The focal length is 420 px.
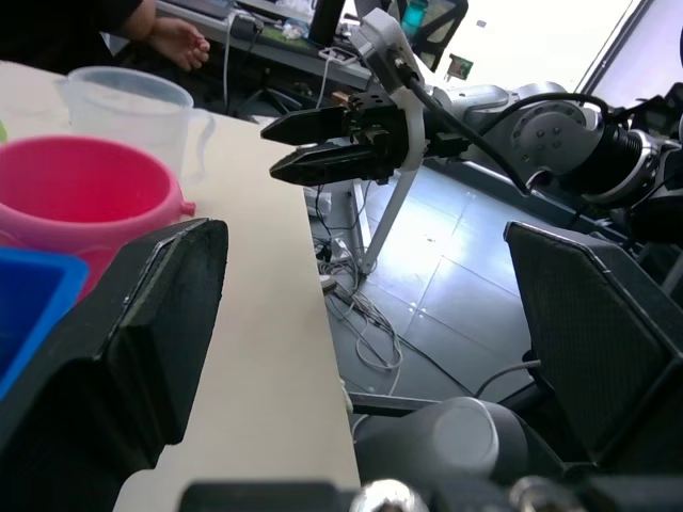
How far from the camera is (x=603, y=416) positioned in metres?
0.067

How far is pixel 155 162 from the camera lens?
27.0cm

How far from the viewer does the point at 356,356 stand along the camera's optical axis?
1.100 meters

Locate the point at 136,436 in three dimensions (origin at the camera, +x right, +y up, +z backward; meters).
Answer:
(-0.031, -0.027, -0.062)

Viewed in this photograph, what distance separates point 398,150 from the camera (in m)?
0.310

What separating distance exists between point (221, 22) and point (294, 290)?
824 mm

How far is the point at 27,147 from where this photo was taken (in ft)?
0.786

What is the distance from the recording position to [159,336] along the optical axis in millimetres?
61

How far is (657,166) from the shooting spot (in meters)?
0.318

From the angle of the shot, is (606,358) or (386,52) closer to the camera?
(606,358)

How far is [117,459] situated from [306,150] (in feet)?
0.854

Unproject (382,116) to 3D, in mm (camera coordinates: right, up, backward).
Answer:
(30, 99, -301)

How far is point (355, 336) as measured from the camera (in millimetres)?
1152

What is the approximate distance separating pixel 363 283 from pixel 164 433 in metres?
1.283

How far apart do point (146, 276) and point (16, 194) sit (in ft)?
0.781

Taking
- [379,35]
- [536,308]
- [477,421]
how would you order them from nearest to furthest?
[536,308], [379,35], [477,421]

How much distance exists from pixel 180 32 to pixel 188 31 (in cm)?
1.6

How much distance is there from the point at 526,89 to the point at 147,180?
293 millimetres

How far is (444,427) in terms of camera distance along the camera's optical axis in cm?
39.7

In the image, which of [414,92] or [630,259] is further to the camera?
[414,92]

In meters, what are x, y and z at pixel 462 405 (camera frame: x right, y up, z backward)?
(0.118, -0.146, -0.403)

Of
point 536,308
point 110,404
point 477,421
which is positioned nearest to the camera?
point 110,404
